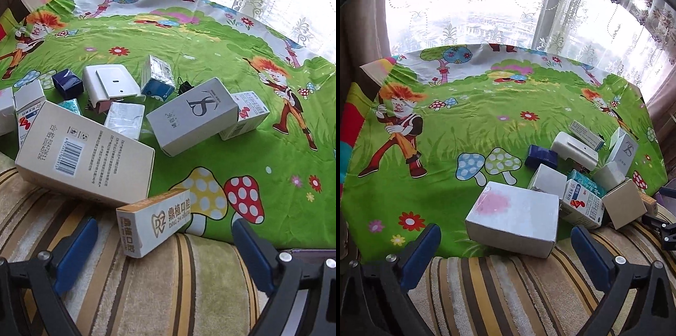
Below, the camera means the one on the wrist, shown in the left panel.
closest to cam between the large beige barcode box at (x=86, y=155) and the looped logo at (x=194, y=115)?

large beige barcode box

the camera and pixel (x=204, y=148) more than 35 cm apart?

No

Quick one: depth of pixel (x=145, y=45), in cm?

28.7

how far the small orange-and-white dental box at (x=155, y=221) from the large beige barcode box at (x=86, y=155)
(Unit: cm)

6.3

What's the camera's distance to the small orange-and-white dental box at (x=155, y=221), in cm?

11.3

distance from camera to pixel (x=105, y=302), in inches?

3.0

